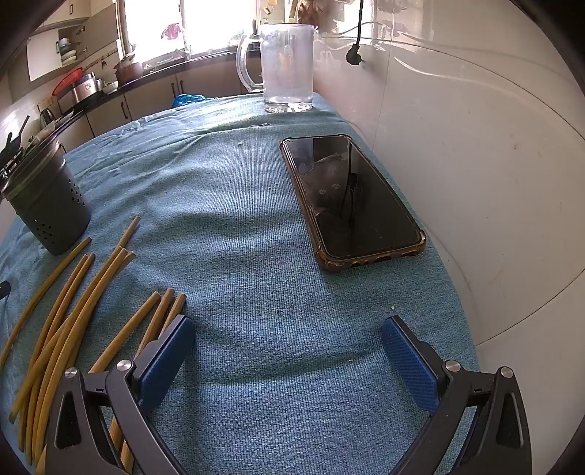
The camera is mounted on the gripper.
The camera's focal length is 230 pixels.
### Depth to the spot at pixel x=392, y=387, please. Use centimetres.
Approximately 8.8 centimetres.

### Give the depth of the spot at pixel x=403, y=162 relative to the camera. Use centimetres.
Approximately 34.9 centimetres.

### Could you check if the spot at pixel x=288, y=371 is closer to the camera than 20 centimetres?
Yes.

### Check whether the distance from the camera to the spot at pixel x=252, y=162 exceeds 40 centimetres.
No.

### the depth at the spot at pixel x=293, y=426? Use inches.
Approximately 3.1 inches.

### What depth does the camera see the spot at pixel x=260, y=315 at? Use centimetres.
Approximately 11.6 centimetres.

